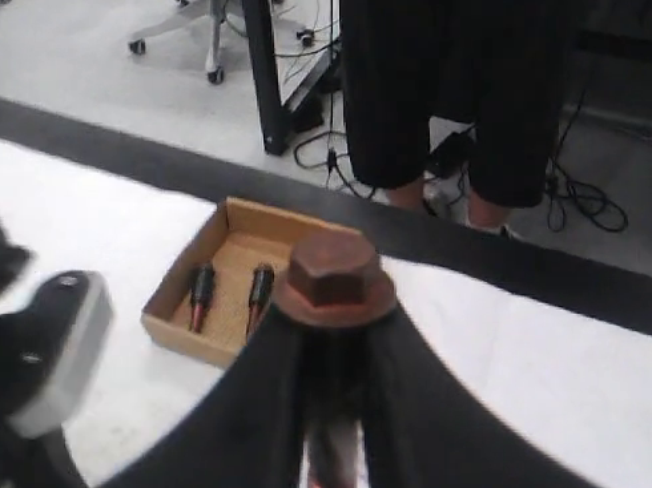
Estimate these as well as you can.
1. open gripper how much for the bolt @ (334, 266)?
About 0.014 m
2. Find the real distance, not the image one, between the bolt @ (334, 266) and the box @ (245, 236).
About 0.596 m
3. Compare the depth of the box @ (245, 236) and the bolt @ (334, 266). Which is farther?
The box
